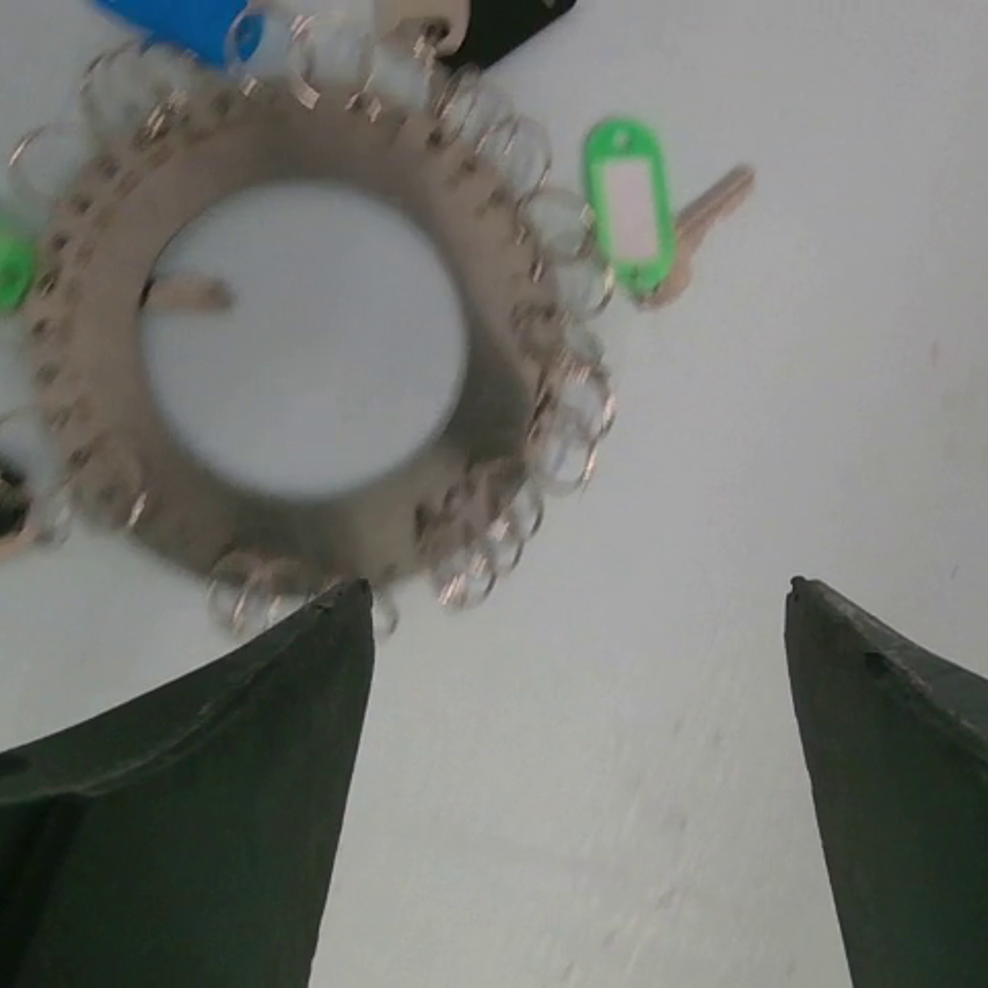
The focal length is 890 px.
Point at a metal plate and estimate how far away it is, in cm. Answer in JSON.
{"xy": [233, 143], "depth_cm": 23.5}
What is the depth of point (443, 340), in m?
0.249
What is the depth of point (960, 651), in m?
0.280
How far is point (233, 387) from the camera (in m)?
0.239
